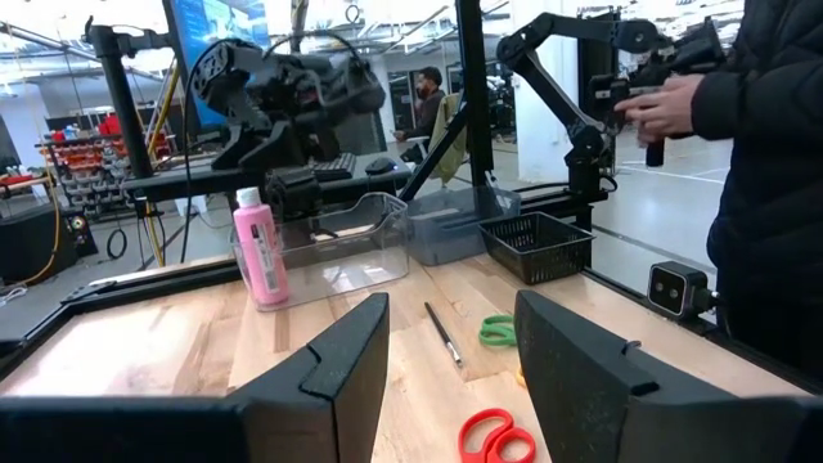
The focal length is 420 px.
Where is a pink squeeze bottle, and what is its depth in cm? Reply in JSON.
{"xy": [252, 216], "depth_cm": 55.2}
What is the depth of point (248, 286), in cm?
58.9
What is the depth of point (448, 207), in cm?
80.5
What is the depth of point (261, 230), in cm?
55.9
